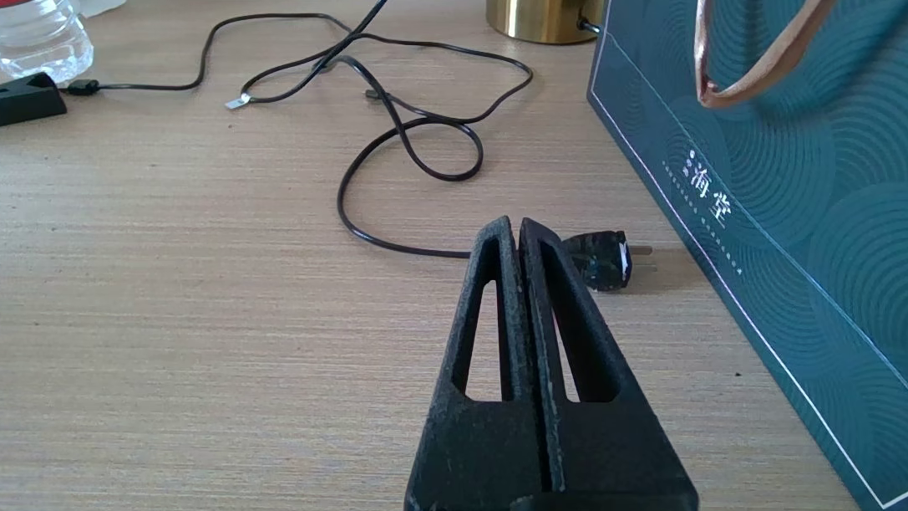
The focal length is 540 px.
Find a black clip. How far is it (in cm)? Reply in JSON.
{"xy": [21, 100], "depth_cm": 38.3}
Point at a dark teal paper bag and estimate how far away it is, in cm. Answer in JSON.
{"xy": [826, 184], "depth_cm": 20.0}
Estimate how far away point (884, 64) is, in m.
0.17
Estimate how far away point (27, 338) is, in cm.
27.0
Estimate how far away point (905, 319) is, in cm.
17.7
